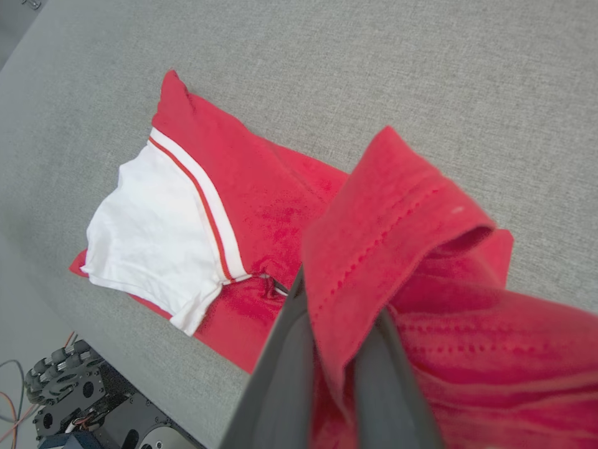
Q: Depth reading at the spot at (104, 206)? [m] No need to be exact. Return JSON.
A: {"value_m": 0.25}
Q: The spot at (113, 251) — depth? [m] No need to be exact. Return JSON.
A: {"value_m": 0.25}
Q: How distant is the spot at (194, 423) from the spot at (113, 251)? [m] No need to be exact. Return JSON.
A: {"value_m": 0.15}
